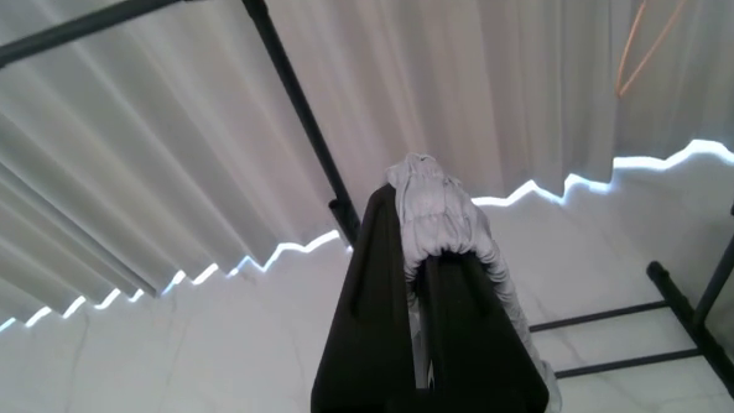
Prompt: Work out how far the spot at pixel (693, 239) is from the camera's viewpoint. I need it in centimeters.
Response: 122.7 cm

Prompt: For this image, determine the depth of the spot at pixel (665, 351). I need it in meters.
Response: 1.040 m

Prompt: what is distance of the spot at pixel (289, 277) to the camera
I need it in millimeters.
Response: 1617 mm

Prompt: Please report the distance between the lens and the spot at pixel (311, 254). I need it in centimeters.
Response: 167.5 cm

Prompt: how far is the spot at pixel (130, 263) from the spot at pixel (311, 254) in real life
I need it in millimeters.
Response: 752 mm

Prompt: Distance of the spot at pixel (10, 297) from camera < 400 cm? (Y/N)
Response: Y

